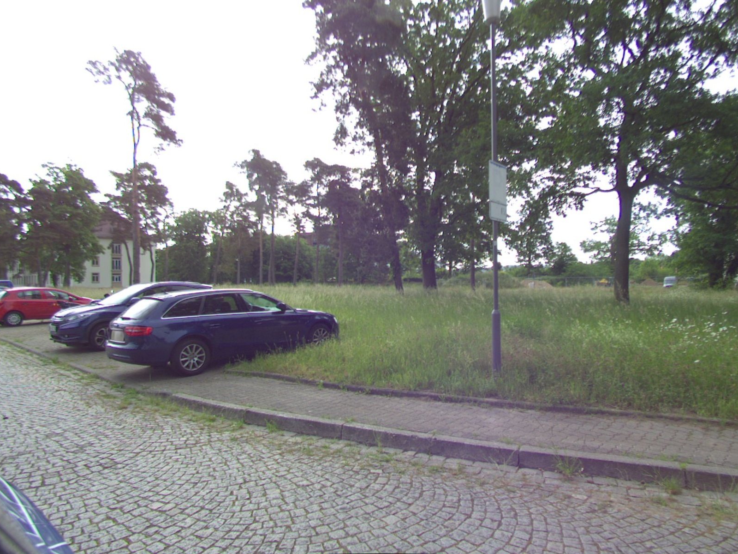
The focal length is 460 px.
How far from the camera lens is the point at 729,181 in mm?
17562

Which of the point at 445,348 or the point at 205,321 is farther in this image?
the point at 205,321

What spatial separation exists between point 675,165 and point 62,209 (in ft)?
230

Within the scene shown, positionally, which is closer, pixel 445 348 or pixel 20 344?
pixel 445 348

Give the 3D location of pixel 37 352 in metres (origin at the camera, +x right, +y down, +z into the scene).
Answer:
(-8.18, 1.80, 11.69)

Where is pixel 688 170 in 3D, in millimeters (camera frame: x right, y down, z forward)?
(14198, -4600, 19899)

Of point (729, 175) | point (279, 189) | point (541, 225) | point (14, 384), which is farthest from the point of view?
point (279, 189)

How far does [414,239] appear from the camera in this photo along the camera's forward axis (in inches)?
1264

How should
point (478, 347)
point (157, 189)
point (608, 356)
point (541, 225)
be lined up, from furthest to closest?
point (157, 189), point (541, 225), point (478, 347), point (608, 356)

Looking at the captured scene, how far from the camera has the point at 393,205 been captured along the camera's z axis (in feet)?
95.4

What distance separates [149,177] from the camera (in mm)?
63638

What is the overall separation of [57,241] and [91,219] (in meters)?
14.2

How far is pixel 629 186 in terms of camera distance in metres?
19.5

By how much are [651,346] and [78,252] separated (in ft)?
245

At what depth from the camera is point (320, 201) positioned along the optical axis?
67.2 meters

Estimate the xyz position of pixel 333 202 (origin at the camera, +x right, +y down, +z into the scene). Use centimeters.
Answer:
(-500, -1038, 6645)

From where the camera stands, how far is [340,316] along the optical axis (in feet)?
43.8

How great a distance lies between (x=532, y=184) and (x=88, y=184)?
2749 inches

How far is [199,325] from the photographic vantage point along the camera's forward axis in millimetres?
8145

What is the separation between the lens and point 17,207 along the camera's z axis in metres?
52.2

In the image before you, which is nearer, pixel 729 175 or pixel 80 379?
pixel 80 379

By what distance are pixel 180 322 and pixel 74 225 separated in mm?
68398

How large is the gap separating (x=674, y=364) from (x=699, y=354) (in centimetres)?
38
